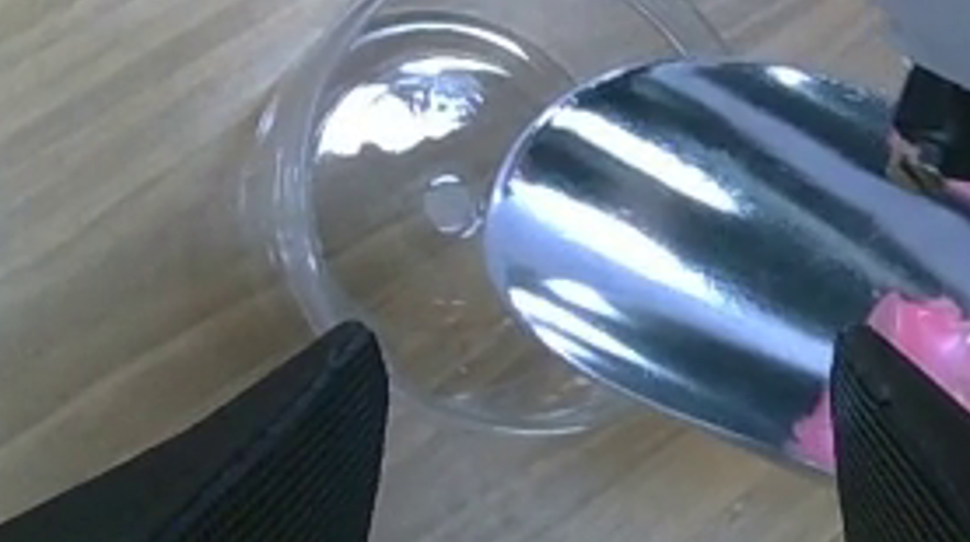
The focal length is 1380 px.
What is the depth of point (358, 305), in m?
0.270
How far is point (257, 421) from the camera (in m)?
0.113
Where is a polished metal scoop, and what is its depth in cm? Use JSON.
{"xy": [698, 222], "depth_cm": 20.1}
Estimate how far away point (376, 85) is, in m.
0.275
